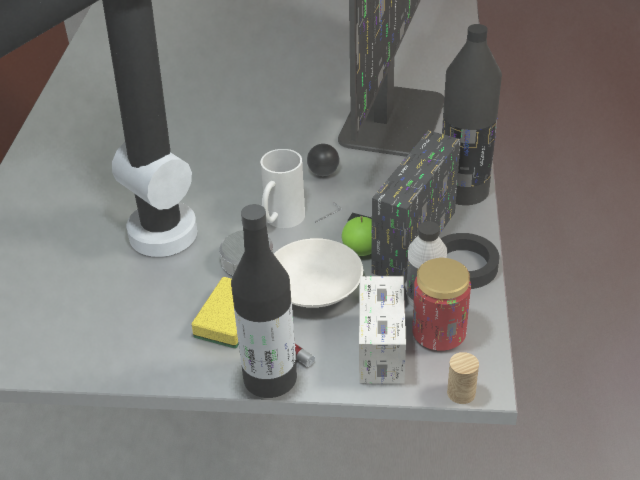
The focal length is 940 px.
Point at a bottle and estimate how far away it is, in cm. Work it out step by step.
Position in the image: (473, 113)
Edge pixels: (443, 111), (496, 117)
Size in pixels = √((496 − 443)² + (117 − 111)²) = 53 px
Physical size ≈ 8.6 cm
Distance = focal length × physical size ÷ size in pixels = 940 × 8.6 ÷ 53 = 152.5 cm
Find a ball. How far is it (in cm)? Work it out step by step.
Position in the image: (323, 159)
Edge pixels: (323, 144), (323, 175)
Size in pixels = 175 − 144 = 31 px
Physical size ≈ 5.4 cm
Distance = focal length × physical size ÷ size in pixels = 940 × 5.4 ÷ 31 = 163.7 cm
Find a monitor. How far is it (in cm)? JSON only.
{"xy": [369, 68], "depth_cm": 150.5}
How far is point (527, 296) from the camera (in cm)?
276.9
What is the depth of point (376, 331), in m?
1.271
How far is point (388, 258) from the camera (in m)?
1.438
